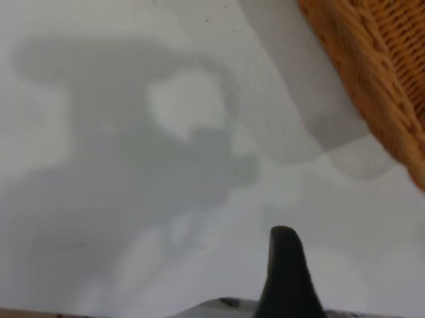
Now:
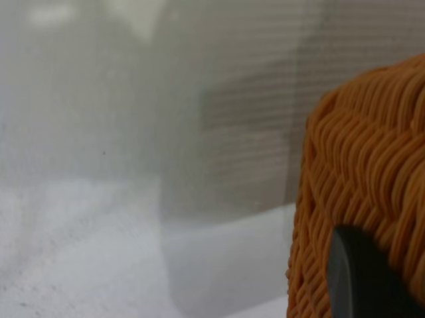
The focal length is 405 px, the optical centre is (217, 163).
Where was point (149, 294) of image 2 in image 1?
[291, 110]
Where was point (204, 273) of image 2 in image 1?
[329, 115]
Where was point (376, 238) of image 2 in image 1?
on the gripper
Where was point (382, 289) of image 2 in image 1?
on the gripper
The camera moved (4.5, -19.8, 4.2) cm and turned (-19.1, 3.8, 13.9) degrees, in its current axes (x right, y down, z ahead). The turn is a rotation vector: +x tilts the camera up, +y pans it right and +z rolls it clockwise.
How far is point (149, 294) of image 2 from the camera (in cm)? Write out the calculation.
In image 1: (291, 110)
Lens distortion: small
Corrected for the turn = (291, 110) rotated by (19.1, -3.8, -13.9) degrees = (236, -52)
Disparity in y = -52 - 294 = -346 px
Pixels from centre = -52 - 163 = -215 px
Depth = (focal length * move down - pixels from centre * move ahead) / disparity = (405 * (-19.8) - (-215) * 4.2) / (-346) = (-8019 - (-903)) / (-346) = -7116 / (-346) = 20.6 cm
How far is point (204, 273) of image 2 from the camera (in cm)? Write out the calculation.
In image 1: (329, 115)
Lens distortion: small
Corrected for the turn = (329, 115) rotated by (19.1, -3.8, -13.9) degrees = (278, -56)
Disparity in y = -56 - 273 = -329 px
Pixels from centre = -56 - 163 = -219 px
Depth = (focal length * move down - pixels from centre * move ahead) / disparity = (405 * (-19.8) - (-219) * 4.2) / (-329) = (-8019 - (-919.8)) / (-329) = -7099.2 / (-329) = 21.6 cm
